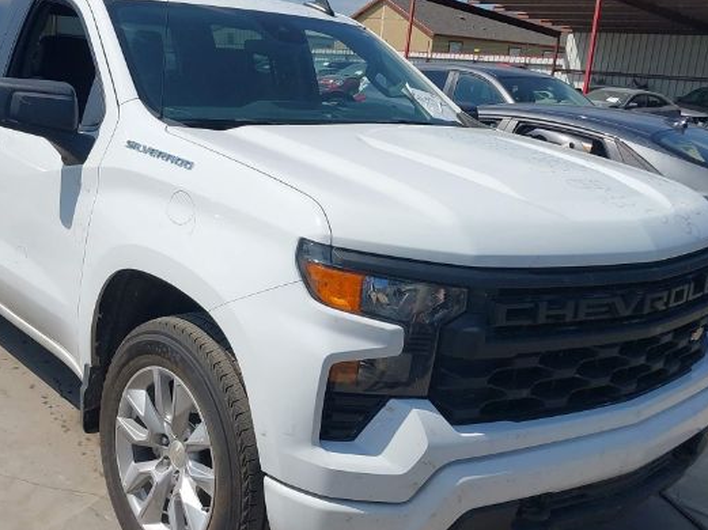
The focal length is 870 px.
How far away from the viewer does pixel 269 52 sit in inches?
142

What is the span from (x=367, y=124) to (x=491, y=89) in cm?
646

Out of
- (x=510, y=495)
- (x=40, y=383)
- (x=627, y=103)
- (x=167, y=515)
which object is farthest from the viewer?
(x=627, y=103)

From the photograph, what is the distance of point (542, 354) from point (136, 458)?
1.37m

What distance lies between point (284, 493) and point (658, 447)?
116cm

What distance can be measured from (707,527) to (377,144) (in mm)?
2020

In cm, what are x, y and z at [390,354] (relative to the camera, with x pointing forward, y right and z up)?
(217, 9, -22)

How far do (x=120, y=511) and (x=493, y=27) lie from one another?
186ft

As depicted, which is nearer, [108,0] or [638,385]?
[638,385]

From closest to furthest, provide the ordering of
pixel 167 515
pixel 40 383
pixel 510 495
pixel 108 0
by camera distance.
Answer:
1. pixel 510 495
2. pixel 167 515
3. pixel 108 0
4. pixel 40 383

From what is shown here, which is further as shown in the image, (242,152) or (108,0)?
(108,0)

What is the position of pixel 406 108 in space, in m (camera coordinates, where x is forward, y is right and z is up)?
(3.78, 0.23, 0.68)

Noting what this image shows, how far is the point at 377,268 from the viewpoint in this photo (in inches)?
85.5

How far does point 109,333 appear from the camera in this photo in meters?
3.00

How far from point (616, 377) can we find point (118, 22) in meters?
2.17

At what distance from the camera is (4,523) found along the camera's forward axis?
3062mm

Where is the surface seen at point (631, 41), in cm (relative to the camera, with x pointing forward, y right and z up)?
(3328, 1037, 841)

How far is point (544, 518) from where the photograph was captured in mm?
2444

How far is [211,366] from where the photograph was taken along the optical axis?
7.90ft

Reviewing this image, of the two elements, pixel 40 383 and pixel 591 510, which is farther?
pixel 40 383

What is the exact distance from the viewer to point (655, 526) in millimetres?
3583

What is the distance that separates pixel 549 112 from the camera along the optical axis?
6141mm

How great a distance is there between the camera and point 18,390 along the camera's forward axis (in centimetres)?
415
